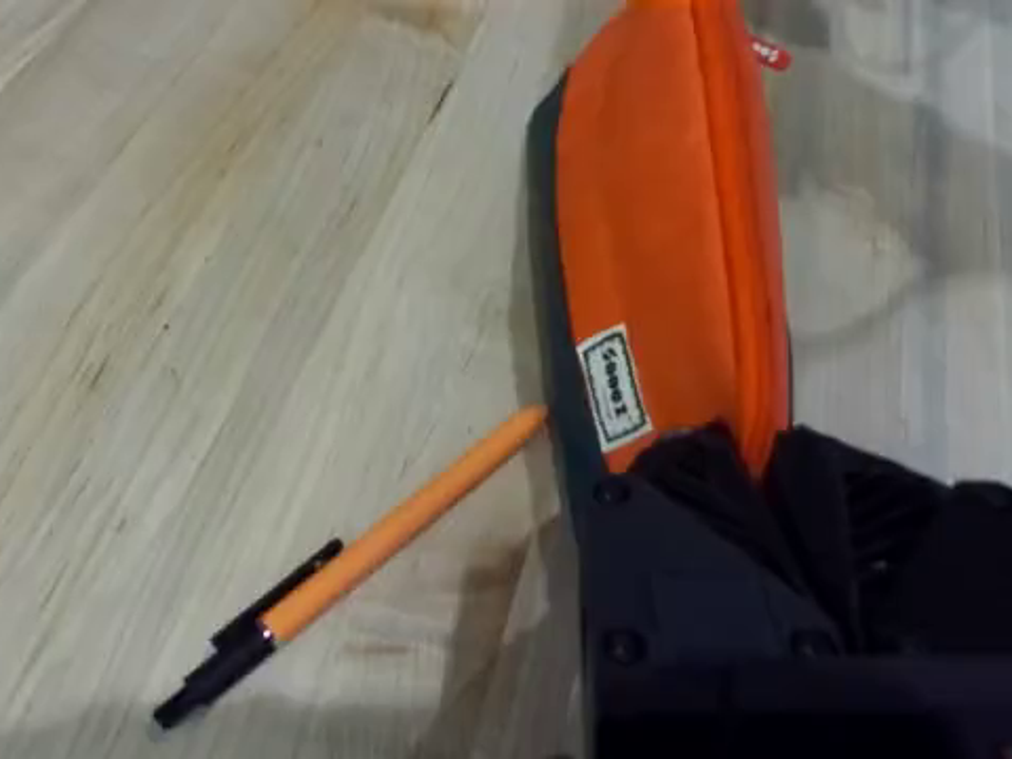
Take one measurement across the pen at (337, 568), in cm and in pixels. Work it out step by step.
Real size ≈ 14.3 cm
Edges: (154, 716), (539, 407)
Size in pixels = √((539 - 154)² + (716 - 407)²) = 494 px
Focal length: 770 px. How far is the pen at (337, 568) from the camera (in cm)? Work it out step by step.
Depth = focal length × real size / size in pixels = 770 × 14.3 / 494 = 22.3 cm
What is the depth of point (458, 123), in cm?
32.5
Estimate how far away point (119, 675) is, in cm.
20.6
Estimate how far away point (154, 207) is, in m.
0.269
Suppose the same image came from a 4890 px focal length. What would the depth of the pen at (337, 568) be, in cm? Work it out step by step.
Depth = focal length × real size / size in pixels = 4890 × 14.3 / 494 = 141.6 cm
